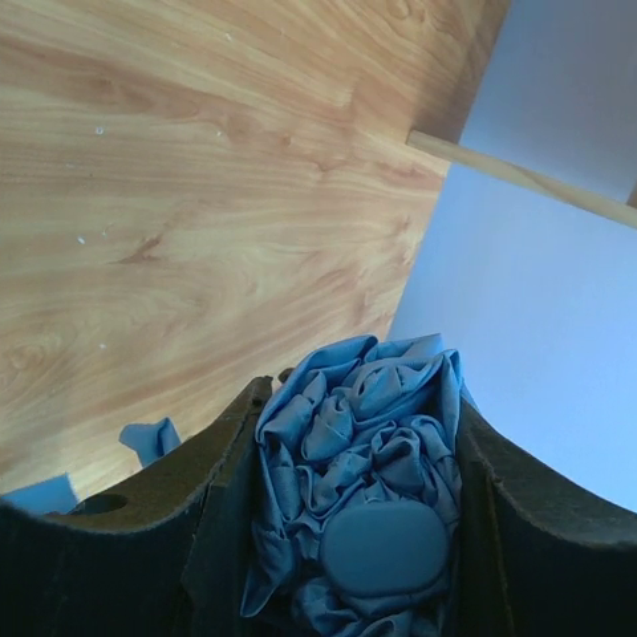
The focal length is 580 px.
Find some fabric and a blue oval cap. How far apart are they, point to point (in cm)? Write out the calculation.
Fabric: at (357, 424), depth ≈ 11.1 cm
Blue oval cap: at (385, 540), depth ≈ 9.4 cm
Offset across the image ≈ 1.7 cm
Depth offset = 11.1 − 9.4 = 1.7 cm
Total distance = √(offset across the image² + depth offset²) = √(1.7² + 1.7²) = 2.4 cm
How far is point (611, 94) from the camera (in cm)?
64.7
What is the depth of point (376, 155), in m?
0.45
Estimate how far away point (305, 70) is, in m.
0.30
